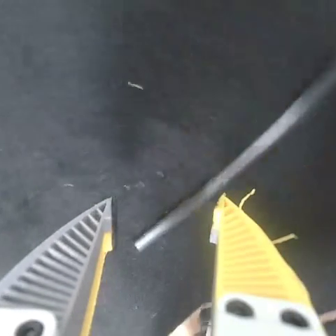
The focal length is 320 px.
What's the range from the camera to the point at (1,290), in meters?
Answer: roughly 0.078 meters
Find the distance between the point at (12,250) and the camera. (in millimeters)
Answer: roughly 150 millimeters
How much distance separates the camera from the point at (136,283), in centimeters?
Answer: roughly 16.7 centimeters
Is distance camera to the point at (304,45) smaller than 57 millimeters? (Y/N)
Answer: N
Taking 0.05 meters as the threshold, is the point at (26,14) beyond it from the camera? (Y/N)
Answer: Y
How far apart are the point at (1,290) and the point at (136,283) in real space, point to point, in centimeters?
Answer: roughly 9.7 centimeters
